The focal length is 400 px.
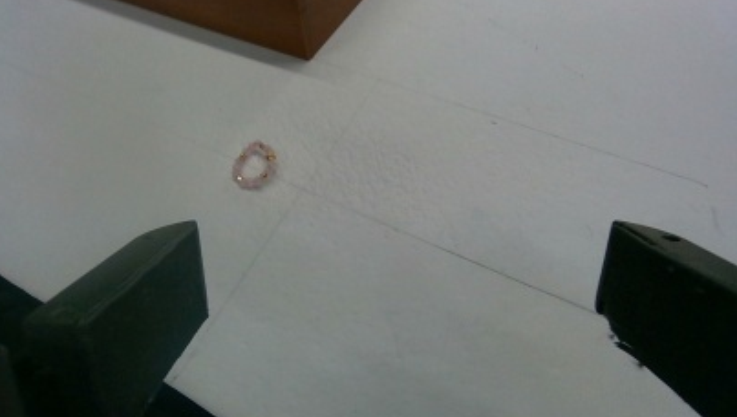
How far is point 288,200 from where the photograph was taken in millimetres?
209

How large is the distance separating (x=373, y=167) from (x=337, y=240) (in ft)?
0.156

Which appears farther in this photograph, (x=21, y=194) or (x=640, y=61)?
(x=640, y=61)

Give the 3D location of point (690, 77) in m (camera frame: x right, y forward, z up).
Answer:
(0.199, 0.247, 0.081)

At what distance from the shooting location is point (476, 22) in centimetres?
27.9

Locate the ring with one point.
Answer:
(255, 165)

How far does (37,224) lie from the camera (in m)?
0.209

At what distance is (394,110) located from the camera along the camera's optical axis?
23.9 cm

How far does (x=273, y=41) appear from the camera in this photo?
0.859ft

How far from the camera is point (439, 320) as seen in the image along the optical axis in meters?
0.176

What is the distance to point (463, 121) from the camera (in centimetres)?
23.3

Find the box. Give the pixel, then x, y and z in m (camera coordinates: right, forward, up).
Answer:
(271, 15), at (-0.060, 0.245, 0.119)

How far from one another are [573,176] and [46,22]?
0.387 metres

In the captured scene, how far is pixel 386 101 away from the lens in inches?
9.54

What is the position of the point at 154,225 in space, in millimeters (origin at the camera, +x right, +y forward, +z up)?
(-112, 205, -9)

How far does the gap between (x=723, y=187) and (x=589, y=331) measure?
0.377ft

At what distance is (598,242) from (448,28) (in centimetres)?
17.4

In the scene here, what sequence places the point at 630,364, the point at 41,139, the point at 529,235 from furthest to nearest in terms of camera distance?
1. the point at 41,139
2. the point at 529,235
3. the point at 630,364

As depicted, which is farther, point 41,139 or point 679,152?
point 41,139
